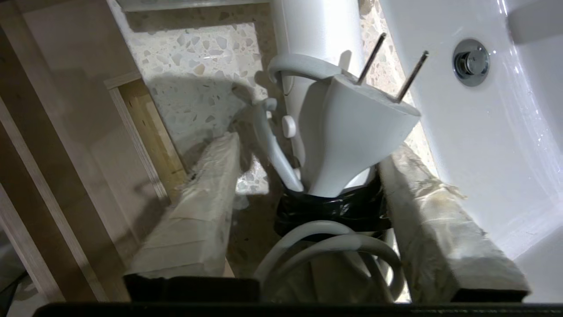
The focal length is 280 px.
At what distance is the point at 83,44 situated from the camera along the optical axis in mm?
564

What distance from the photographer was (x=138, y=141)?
1.868ft

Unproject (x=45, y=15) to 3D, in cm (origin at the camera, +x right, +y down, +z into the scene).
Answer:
(-46.3, -27.7, 55.2)

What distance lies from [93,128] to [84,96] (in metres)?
0.066

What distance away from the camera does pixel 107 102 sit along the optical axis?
58.3 centimetres

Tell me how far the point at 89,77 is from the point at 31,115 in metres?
0.131

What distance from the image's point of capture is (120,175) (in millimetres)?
600

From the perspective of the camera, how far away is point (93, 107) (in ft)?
1.897

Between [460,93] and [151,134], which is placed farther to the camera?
[151,134]

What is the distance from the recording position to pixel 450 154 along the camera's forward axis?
1.225 ft

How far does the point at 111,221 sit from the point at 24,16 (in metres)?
0.431

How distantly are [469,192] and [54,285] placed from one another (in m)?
0.666

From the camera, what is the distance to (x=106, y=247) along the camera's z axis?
1.981 feet

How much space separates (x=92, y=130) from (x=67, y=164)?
0.284ft

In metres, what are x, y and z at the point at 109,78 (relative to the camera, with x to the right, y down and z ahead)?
(-0.355, -0.163, 0.577)

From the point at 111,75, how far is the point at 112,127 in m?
0.105

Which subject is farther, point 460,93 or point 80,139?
point 80,139

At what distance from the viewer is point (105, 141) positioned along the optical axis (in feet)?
1.931

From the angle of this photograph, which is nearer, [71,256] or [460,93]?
[460,93]

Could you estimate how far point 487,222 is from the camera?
374mm

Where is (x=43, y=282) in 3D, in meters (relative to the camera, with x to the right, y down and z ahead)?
(-0.396, 0.205, 0.466)
